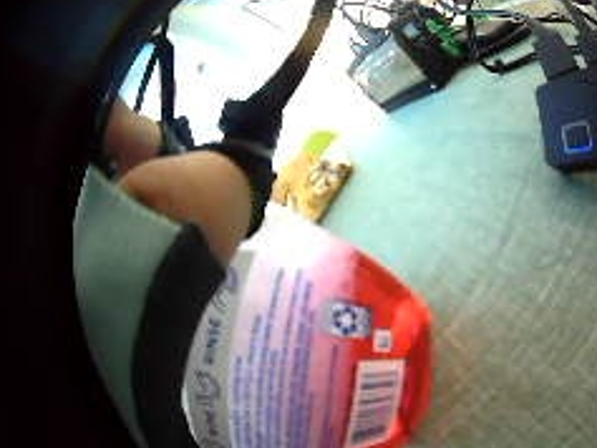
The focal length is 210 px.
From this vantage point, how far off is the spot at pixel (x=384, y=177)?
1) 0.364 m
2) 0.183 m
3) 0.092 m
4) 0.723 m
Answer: 2
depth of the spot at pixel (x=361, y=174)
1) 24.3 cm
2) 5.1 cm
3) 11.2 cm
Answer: 1
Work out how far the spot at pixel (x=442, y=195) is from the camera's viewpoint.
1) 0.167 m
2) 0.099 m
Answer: 2
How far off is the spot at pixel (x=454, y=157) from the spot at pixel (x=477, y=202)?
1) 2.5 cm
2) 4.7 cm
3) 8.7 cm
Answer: 2
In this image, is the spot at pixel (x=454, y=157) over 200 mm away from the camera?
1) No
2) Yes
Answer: 1
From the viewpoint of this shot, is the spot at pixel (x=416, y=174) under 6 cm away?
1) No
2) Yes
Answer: 1
